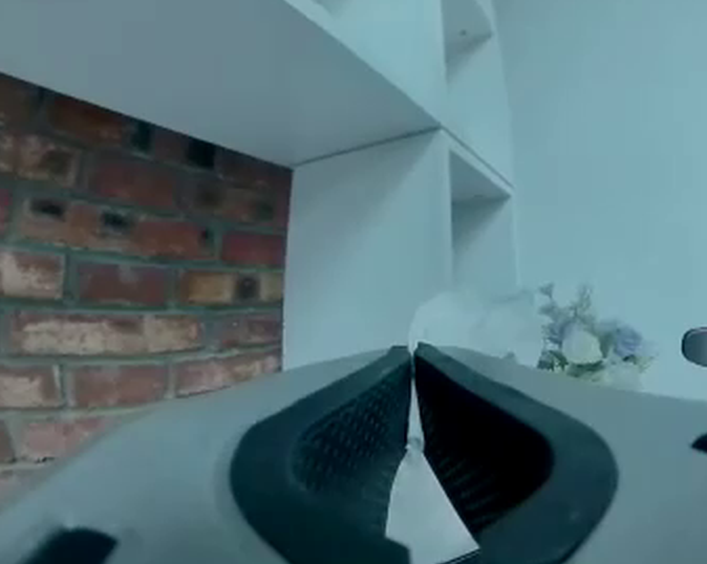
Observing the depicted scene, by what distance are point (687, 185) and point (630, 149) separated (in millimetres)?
156

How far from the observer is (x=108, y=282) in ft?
1.06

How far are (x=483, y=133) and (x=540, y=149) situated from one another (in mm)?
308

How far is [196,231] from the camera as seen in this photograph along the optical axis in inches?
15.57

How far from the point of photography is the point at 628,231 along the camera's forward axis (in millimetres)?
551

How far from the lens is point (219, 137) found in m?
0.32

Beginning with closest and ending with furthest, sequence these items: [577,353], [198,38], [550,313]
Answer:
1. [198,38]
2. [577,353]
3. [550,313]

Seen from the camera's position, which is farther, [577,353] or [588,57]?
[588,57]

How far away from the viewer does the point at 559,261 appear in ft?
2.17

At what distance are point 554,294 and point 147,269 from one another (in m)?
0.52

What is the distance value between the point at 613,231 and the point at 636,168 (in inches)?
6.28

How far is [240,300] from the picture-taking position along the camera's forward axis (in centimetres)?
45.4

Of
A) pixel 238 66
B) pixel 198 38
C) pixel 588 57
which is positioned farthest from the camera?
pixel 588 57

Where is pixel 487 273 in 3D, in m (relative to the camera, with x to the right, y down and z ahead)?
(0.217, -0.007, 0.495)

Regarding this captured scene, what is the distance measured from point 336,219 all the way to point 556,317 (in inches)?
11.40

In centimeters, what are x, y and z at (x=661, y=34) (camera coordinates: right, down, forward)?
(77.7, -56.7, 40.6)

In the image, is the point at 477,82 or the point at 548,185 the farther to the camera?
the point at 548,185

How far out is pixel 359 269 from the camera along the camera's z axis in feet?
1.10

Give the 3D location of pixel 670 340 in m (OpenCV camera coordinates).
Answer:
(0.659, 0.177, 0.509)

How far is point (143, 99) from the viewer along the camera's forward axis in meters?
0.23

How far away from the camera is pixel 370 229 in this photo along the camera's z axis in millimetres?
324

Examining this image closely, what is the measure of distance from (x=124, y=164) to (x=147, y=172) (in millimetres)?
29
